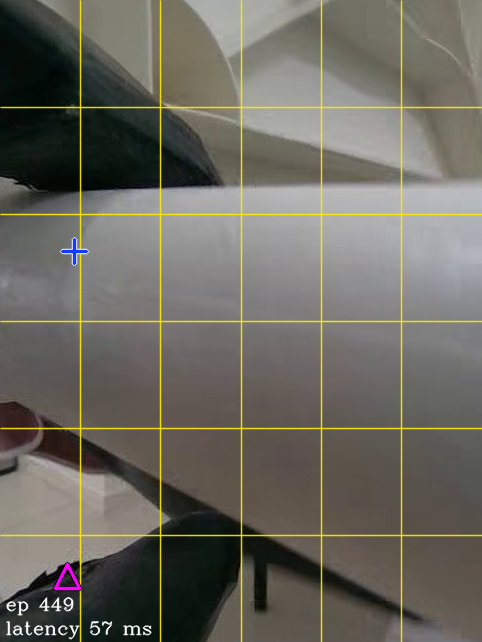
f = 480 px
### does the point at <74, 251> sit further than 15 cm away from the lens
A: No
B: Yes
A

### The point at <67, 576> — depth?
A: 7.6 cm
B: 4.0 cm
A

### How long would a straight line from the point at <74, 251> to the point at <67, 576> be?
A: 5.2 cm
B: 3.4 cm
A

